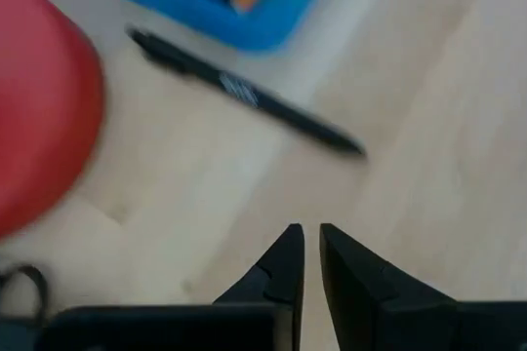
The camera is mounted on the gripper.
Question: how far do the fingers have to go forward to get to the blue supply box at (256, 35)
Options: 78 millimeters | 155 millimeters
Answer: 78 millimeters

Question: Would the tool's pointing direction hit within 20 millimeters of the thin black pen at (247, 96)?
Options: No | Yes
Answer: No

Question: What up/down adjustment of the end effector, in its own frame, centers it on the blue supply box at (256, 35)?
Options: up by 69 millimeters | down by 69 millimeters
Answer: up by 69 millimeters

Question: how to center the jaws on the red desk lamp at (22, 127)? left or right, up or down, how much
Options: left by 132 millimeters / down by 28 millimeters | left by 132 millimeters / up by 28 millimeters | right by 132 millimeters / up by 28 millimeters | right by 132 millimeters / down by 28 millimeters
Answer: left by 132 millimeters / up by 28 millimeters

Question: Sideways adjustment for the blue supply box at (256, 35)?
Options: left by 22 millimeters | right by 22 millimeters
Answer: left by 22 millimeters

Question: how far ahead of the gripper tips is the thin black pen at (247, 96) along its axis
Options: 28 millimeters | 82 millimeters | 48 millimeters | 16 millimeters
Answer: 82 millimeters

